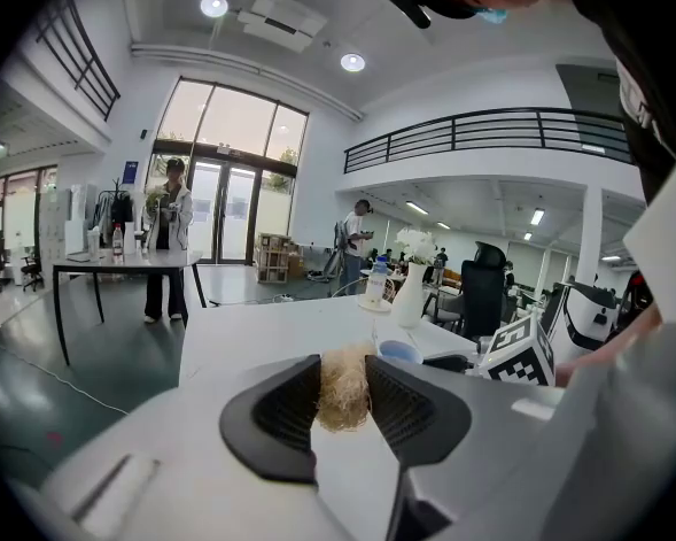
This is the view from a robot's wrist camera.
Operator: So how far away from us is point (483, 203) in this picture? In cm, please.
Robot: 312.8 centimetres.
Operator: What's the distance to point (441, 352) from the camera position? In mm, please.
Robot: 403 millimetres.
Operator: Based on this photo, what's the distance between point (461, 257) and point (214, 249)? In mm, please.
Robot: 7481 millimetres.
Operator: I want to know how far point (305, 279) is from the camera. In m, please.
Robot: 3.671 metres.
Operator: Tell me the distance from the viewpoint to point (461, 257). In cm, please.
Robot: 537.4 centimetres.
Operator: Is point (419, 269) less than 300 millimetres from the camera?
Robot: No.
